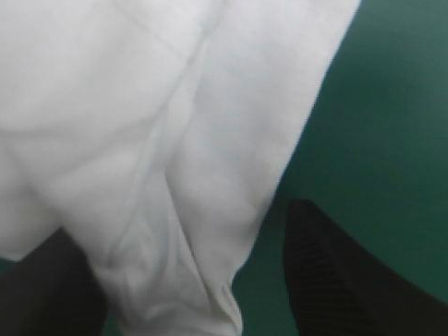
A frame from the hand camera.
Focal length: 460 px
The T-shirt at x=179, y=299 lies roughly 21 millimeters from the fingertips.
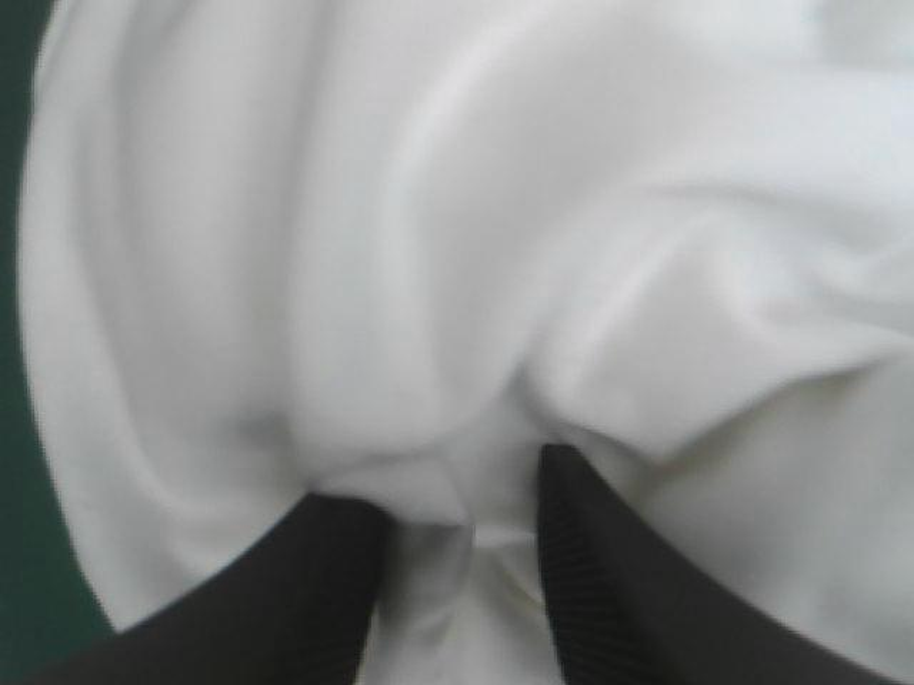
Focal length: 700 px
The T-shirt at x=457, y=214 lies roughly 49 millimeters from the fingertips.
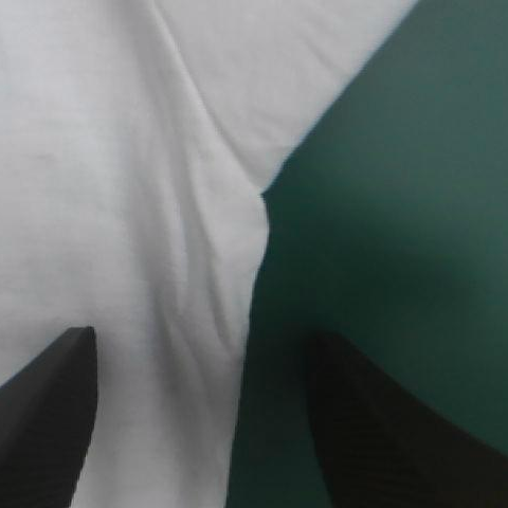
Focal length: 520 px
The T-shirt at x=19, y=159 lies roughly 64 millimeters from the fingertips.
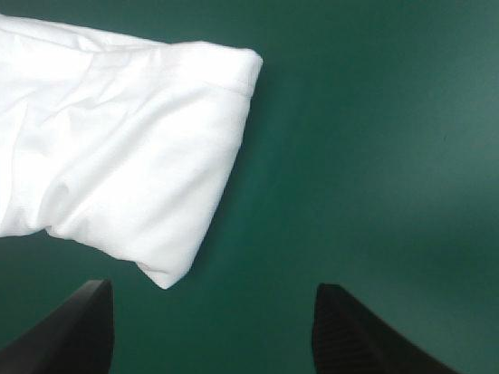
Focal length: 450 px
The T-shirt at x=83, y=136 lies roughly 182 millimeters from the fingertips.
